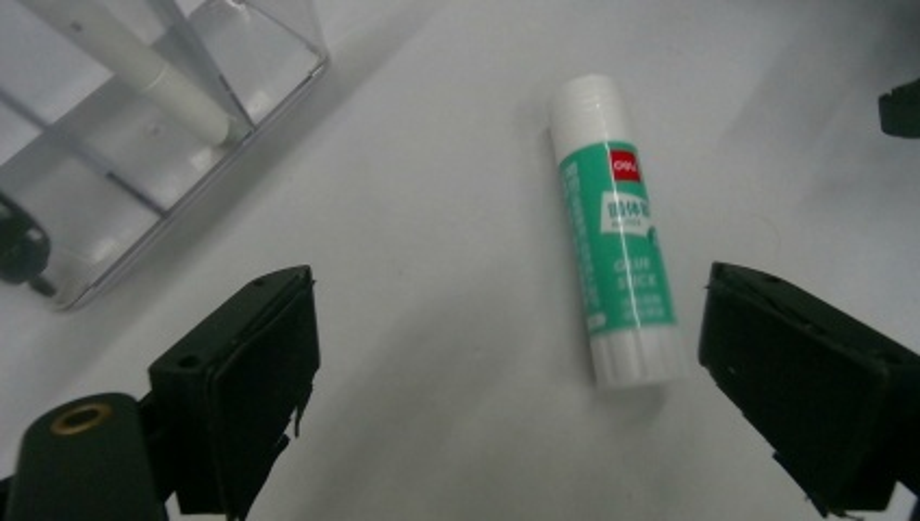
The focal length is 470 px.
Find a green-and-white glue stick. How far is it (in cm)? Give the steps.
Pixel: (612, 229)
Edge pixels: (577, 79), (643, 385)
Span in the image = sqrt((643 - 577)^2 + (385 - 79)^2) = 313 px
Real span: about 9.7 cm
Distance = focal length * real span / span in the image = 470 * 9.7 / 313 = 14.6 cm
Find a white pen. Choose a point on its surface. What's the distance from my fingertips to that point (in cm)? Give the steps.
Where the fingertips would meet: at (500, 291), depth: about 11.4 cm
White pen: at (152, 72), depth: about 12.2 cm
Ahead = object depth - fingertip depth = 12.2 - 11.4 = 0.8 cm
Right of the fingertips: about -9.0 cm
Down from the fingertips: about -5.7 cm
Total distance = sqrt(ahead^2 + right^2 + down^2) = sqrt(0.8^2 + (-9.0)^2 + (-5.7)^2) = 10.7 cm
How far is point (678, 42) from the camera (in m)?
0.188
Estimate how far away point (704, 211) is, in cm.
16.4
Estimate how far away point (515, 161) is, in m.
0.168
